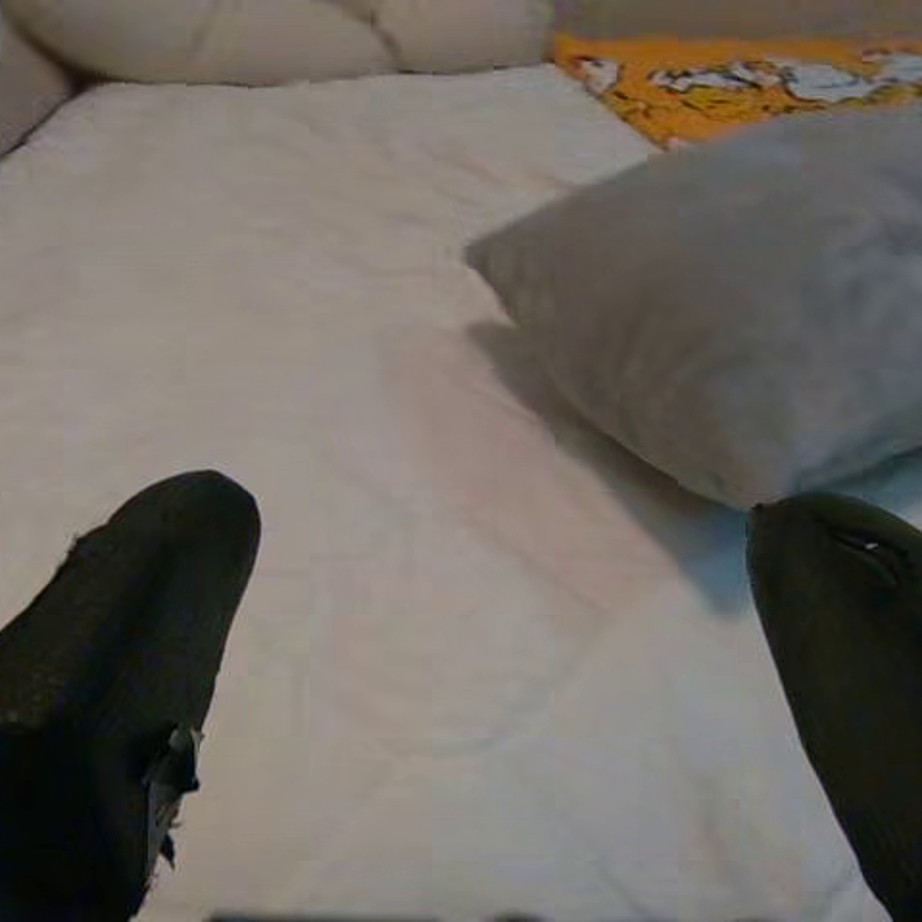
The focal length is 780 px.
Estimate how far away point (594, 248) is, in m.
0.391
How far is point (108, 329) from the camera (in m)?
0.535
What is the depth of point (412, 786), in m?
0.286
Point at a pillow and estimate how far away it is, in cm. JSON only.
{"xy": [798, 298], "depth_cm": 31.7}
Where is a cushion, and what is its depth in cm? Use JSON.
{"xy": [254, 43], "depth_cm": 101.9}
